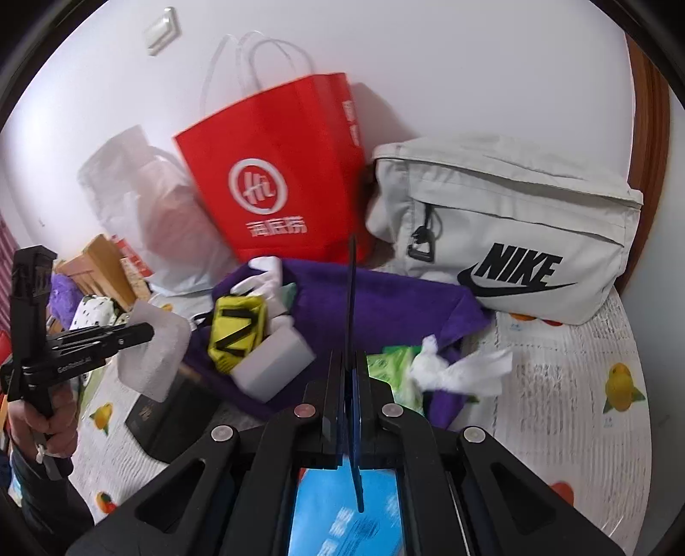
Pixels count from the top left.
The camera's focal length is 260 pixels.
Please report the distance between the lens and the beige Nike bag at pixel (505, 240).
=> About 221 millimeters
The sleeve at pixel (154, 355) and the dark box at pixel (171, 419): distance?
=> About 76 millimeters
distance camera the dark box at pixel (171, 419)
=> About 209 millimeters
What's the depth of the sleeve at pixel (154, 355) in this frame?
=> About 197 millimeters
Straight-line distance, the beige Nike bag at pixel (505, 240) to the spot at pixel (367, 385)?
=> About 212 millimeters
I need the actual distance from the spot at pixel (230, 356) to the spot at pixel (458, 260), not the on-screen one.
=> About 281 millimeters
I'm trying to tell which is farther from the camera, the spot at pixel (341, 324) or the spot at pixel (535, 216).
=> The spot at pixel (341, 324)
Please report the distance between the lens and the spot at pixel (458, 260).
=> About 255 millimeters
